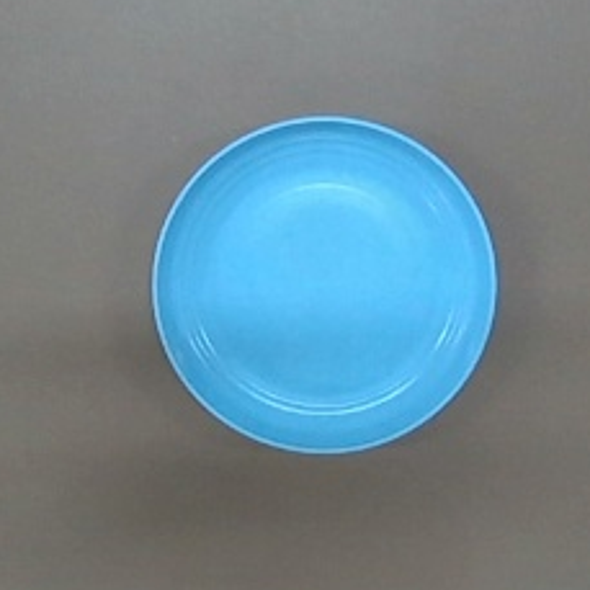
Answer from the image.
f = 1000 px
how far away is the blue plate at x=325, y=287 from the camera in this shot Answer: Maybe 59.2 cm.
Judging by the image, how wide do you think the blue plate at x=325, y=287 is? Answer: roughly 19.6 cm
